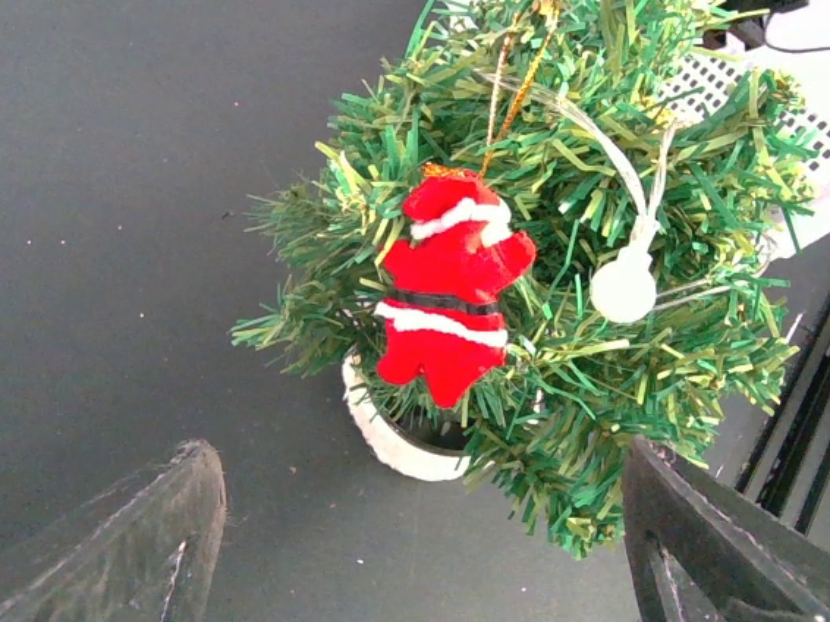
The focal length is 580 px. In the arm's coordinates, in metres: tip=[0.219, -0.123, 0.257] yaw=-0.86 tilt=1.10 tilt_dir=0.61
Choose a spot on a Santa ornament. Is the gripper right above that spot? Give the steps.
Santa ornament: pixel (461, 255)
Going straight down, the gripper lands: below the image
Offset right in the image ≈ 0.009 m
Offset up in the image ≈ 0.052 m
Image right, in the arm's axes = (cos(yaw), sin(yaw)) = (cos(-0.86), sin(-0.86)) = (0.652, -0.758)
Image up, in the arm's axes = (-sin(yaw), cos(yaw)) = (0.758, 0.652)
Move = offset right · image right + offset up · image up = 0.009 · (0.652, -0.758) + 0.052 · (0.758, 0.652) = (0.045, 0.027) m
New position = tip + move = (0.219, -0.123) + (0.045, 0.027) = (0.264, -0.096) m
Distance to move = √(0.045² + 0.027²) = 0.052 m
Lined up (within 0.02 m)? 0.052 ≥ 0.02, so no
